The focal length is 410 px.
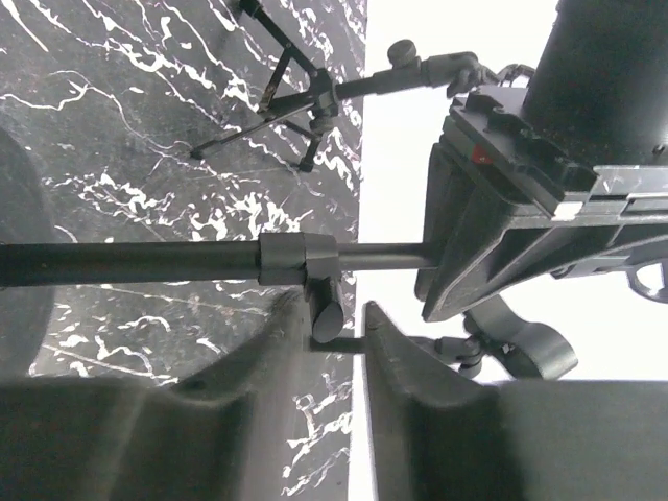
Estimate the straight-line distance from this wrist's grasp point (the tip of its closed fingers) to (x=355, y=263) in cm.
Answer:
3.3

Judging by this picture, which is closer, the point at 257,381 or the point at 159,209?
the point at 257,381

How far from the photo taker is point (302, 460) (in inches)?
17.64

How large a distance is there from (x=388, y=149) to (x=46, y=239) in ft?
1.728

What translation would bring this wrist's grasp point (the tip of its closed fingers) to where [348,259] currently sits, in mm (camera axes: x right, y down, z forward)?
(7, -18, 25)

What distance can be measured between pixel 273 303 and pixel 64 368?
209mm

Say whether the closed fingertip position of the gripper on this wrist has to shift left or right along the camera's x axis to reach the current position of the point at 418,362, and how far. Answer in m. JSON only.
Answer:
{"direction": "right", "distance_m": 0.020}

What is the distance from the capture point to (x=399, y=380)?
3.03 inches

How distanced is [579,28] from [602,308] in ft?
1.547

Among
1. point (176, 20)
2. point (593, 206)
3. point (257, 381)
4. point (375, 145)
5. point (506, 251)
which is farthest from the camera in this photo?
point (375, 145)

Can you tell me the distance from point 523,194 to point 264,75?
1.119 feet

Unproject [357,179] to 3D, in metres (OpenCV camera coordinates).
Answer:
(0.036, -0.118, 0.639)

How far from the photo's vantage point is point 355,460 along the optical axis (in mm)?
572

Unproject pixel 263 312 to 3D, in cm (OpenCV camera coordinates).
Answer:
(-6.8, 5.5, 39.2)

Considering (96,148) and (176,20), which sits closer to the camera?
(96,148)

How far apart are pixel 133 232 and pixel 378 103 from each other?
52.0 cm

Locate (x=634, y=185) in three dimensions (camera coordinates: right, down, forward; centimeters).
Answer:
(9.7, -2.3, 13.1)

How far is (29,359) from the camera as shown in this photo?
0.202 meters

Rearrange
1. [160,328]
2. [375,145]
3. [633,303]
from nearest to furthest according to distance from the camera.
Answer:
[160,328] → [633,303] → [375,145]

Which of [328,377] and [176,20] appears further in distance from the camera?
[328,377]

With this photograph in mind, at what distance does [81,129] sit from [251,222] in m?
0.167

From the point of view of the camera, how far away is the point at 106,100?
247mm

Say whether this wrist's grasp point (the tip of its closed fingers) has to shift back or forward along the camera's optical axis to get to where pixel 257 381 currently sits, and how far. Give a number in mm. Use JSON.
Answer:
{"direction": "back", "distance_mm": 73}

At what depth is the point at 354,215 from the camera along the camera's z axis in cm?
62.3

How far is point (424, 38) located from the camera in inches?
26.42

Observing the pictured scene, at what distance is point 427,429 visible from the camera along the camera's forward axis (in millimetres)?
47

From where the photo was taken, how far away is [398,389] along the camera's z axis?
0.231ft
